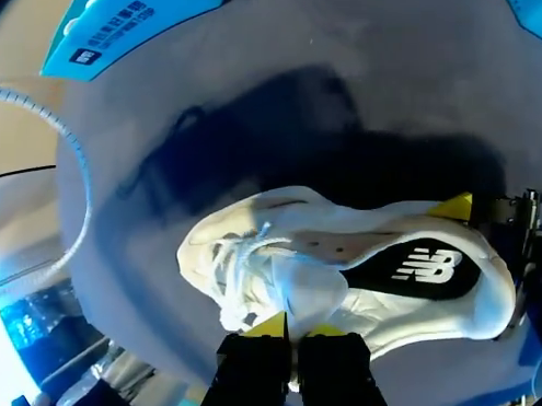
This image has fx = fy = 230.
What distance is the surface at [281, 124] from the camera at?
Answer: Approximately 0.22 m
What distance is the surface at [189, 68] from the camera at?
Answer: Approximately 0.25 m
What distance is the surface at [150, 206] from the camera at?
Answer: Approximately 0.30 m
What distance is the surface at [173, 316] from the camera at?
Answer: Approximately 0.31 m
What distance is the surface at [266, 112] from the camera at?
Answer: Approximately 0.22 m
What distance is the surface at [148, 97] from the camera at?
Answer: Approximately 0.28 m
